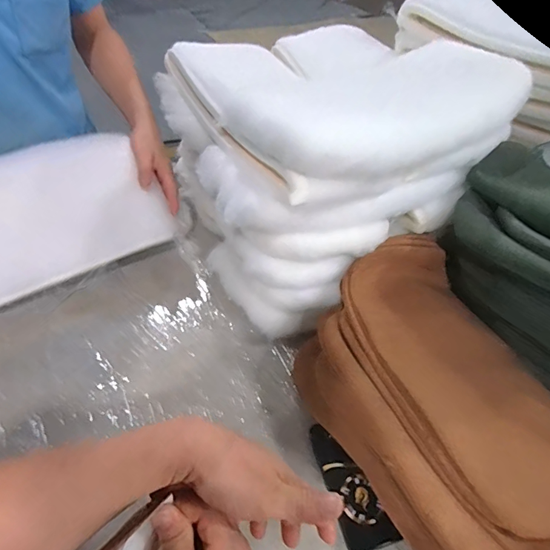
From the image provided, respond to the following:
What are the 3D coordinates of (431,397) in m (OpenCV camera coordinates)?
(0.218, 0.171, 0.571)

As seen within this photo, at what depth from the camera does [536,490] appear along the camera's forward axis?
47.5 centimetres

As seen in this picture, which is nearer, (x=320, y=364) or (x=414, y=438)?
(x=414, y=438)

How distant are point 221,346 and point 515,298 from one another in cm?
45.0

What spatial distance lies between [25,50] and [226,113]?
35.1 cm

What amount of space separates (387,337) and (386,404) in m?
0.123

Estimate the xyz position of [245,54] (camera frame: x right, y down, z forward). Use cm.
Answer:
(-5.1, -38.3, 70.9)

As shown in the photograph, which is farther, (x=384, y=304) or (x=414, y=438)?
(x=384, y=304)

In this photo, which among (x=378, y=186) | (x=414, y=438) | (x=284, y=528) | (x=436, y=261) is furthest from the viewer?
(x=436, y=261)

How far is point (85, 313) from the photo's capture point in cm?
74.1

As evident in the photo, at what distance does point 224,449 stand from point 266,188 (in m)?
0.342

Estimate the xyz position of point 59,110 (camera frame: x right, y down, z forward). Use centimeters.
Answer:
(-40.7, -31.0, 77.0)

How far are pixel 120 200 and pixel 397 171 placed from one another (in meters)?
0.455

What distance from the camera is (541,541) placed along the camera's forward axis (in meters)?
0.452

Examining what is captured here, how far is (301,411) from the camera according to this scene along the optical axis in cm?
62.5

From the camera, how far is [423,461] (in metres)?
0.481

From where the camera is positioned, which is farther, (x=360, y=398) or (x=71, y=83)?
(x=71, y=83)

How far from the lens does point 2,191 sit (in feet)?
2.094

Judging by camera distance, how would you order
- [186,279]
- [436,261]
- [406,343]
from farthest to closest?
[186,279] > [436,261] > [406,343]

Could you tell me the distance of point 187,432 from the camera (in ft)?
1.051

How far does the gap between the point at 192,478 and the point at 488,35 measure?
797 millimetres

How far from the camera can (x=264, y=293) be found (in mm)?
680

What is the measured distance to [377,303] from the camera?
2.124 ft
